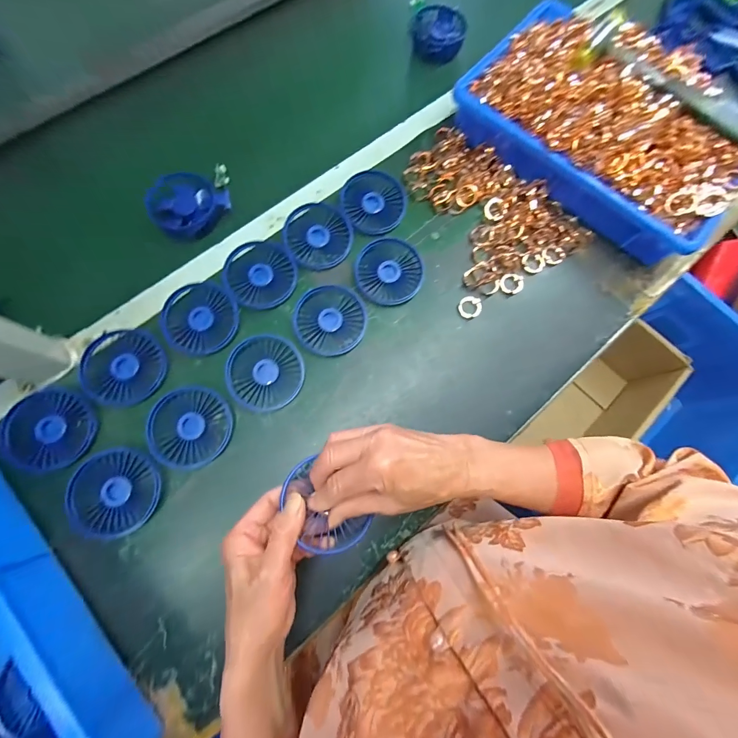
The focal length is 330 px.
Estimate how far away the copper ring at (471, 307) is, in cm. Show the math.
Endpoints: (457, 307), (482, 307)
True size ≈ 3.2 cm
Size in the image = 482 − 457 = 25 px
Distance = focal length × true size / size in the image = 330 × 3.2 / 25 = 42.2 cm
